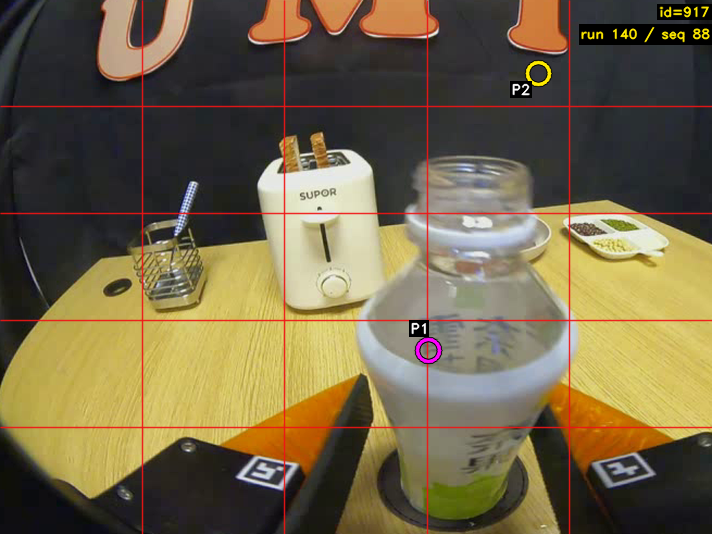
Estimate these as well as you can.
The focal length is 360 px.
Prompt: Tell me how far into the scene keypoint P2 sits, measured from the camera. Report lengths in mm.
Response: About 533 mm from the camera.

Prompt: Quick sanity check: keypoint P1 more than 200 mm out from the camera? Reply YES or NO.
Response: NO

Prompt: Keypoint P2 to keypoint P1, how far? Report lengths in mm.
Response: The distance is about 719 mm.

